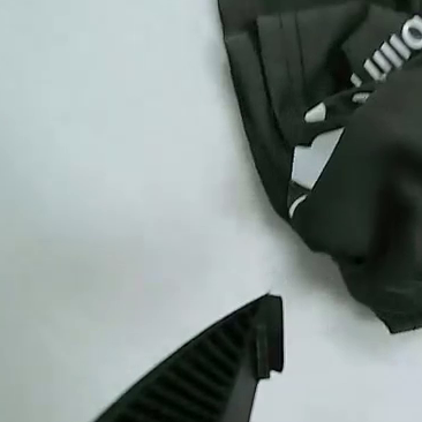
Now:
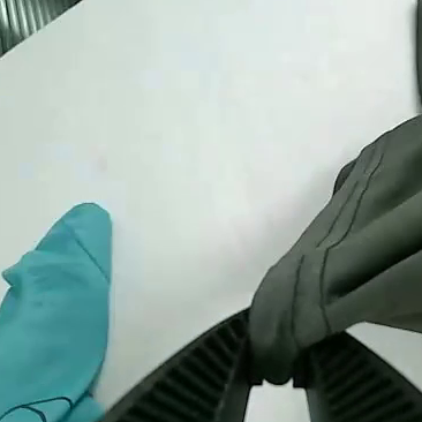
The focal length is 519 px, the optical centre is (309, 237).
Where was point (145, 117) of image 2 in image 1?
out of view
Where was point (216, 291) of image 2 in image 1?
[41, 404]
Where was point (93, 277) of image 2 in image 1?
out of view
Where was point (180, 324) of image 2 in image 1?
out of view
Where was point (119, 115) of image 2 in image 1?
out of view
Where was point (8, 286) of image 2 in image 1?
out of view
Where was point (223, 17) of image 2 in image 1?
out of view
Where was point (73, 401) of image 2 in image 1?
out of view
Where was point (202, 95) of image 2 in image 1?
out of view
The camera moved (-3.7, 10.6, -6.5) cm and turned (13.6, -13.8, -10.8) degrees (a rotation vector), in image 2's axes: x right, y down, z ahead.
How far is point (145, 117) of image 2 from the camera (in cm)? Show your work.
Same point in image 1: out of view, so can't triangulate
Estimated depth ≈ 41.9 cm
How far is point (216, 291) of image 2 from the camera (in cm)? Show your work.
Same point in image 1: (41, 404)
Lens distortion: small
Corrected for the turn = (41, 404) rotated by (-13.6, 13.8, 10.8) degrees = (130, 484)
Parallax in y = 484 - 291 = 193 px
Pixels from centre = 484 - 237 = 247 px
Depth = (focal length × move down - pixels from centre × move ahead) / parallax = (519 × 10.6 - 247 × (-6.5)) / 193 = (5501.4 - (-1605.5)) / 193 = 7106.9 / 193 = 36.8 cm
